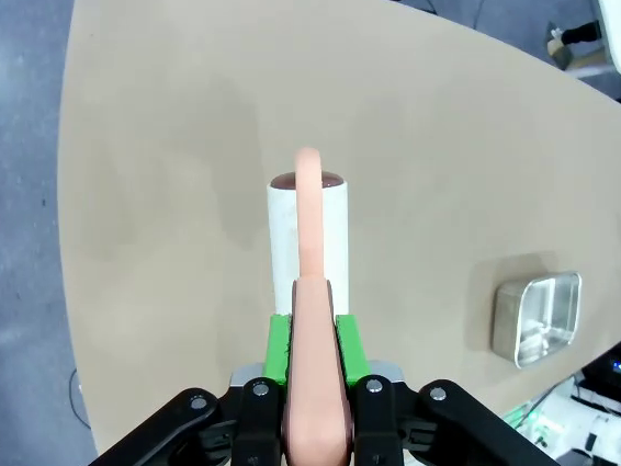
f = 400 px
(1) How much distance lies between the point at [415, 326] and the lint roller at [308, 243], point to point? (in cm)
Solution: Best guess: 34.7 centimeters.
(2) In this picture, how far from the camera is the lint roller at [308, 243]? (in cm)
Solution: Roughly 15.8 centimeters.
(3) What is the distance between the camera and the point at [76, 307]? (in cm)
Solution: Depth: 30.6 centimeters.
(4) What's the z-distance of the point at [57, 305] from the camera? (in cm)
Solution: 98.0 centimeters from the camera.
